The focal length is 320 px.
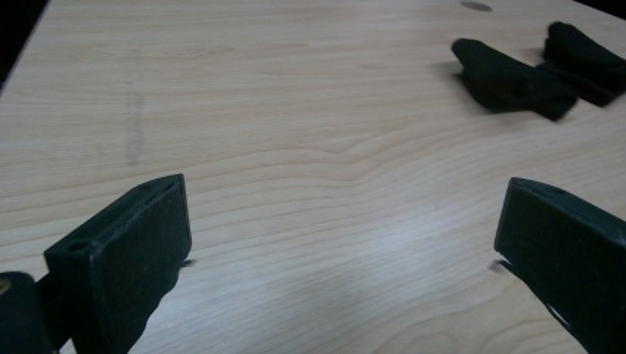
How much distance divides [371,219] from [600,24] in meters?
0.572

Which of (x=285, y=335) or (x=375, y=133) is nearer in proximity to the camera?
(x=285, y=335)

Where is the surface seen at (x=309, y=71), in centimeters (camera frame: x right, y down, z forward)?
(-0.2, -9.2, 27.8)

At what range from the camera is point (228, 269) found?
13.9 cm

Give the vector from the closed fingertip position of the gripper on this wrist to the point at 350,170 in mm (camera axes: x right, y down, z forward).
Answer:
(13, -10, 81)

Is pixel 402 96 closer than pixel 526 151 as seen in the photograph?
No

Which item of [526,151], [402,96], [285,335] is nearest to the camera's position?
[285,335]

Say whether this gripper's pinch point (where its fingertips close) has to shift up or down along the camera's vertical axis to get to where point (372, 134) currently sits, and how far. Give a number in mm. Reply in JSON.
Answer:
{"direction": "up", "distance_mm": 35}

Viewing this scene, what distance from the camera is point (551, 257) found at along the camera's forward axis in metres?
0.073

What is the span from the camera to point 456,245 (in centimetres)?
16.1

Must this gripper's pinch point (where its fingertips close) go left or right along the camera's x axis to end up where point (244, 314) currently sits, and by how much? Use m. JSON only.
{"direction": "left", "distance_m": 0.037}

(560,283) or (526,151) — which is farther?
(526,151)

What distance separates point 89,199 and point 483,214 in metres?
0.208

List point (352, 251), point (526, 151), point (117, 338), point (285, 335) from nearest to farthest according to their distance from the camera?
point (117, 338)
point (285, 335)
point (352, 251)
point (526, 151)

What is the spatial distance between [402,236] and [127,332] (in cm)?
12.8

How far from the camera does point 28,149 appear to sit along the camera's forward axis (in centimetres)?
17.7

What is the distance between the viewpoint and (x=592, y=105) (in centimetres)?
29.1

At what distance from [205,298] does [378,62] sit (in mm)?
262

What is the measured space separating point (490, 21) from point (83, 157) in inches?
19.94

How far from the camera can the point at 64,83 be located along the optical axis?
0.740ft

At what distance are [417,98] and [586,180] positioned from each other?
0.129 m

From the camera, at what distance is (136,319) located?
0.066 metres

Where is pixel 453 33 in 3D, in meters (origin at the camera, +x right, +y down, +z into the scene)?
(0.177, -0.178, 0.394)

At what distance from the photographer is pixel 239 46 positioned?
0.298 meters

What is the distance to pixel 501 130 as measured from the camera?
244 millimetres

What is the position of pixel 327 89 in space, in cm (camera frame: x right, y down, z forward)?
(1.3, -7.1, 25.9)

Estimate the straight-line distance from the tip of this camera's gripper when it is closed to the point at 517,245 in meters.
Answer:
0.054
